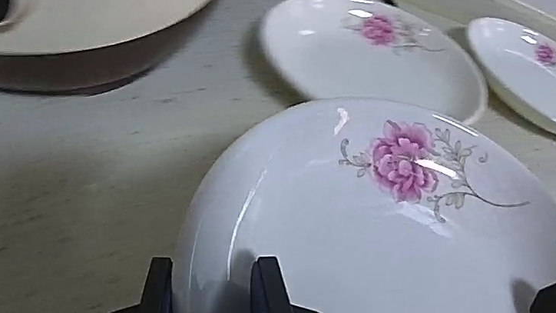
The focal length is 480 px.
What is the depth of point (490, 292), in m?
0.144
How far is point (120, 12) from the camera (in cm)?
21.8
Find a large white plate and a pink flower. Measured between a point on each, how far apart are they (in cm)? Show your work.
Large white plate: at (332, 46), depth ≈ 32.9 cm
Pink flower: at (400, 154), depth ≈ 16.5 cm
Gap in the image plane ≈ 7.6 cm
Depth gap = 32.9 − 16.5 = 16.4 cm
Total distance = √(gap in the image plane² + depth gap²) = √(7.6² + 16.4²) = 18.1 cm
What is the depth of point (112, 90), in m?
0.273
